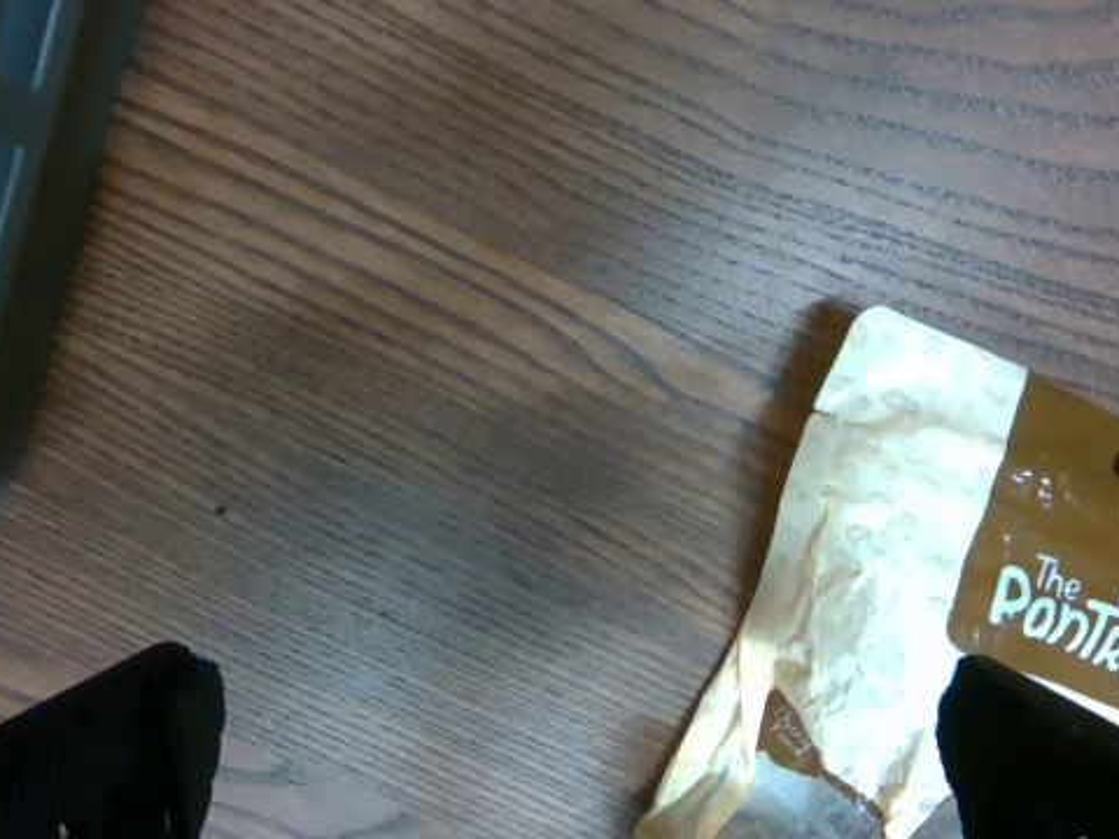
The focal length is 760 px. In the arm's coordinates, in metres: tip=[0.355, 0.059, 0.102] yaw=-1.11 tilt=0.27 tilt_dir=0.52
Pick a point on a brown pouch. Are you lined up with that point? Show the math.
Brown pouch: pixel (1005, 527)
Where the gripper would land: (575, 471)
Offset right in the image ~ 0.100 m
Offset up in the image ~ -0.004 m
Image right, in the arm's axes = (cos(yaw), sin(yaw)) = (cos(-1.11), sin(-1.11)) = (0.445, -0.896)
Image up, in the arm's axes = (-sin(yaw), cos(yaw)) = (0.896, 0.445)
Move = offset right * image right + offset up * image up = 0.100 * (0.445, -0.896) + (-0.004) * (0.896, 0.445) = (0.041, -0.091) m
Target = tip + move = (0.355, 0.059) + (0.041, -0.091) = (0.396, -0.032) m
Length of the move = sqrt(0.041**2 + (-0.091)**2) = 0.100 m
Lined up (within 0.02 m)? 0.100 >= 0.02, so no
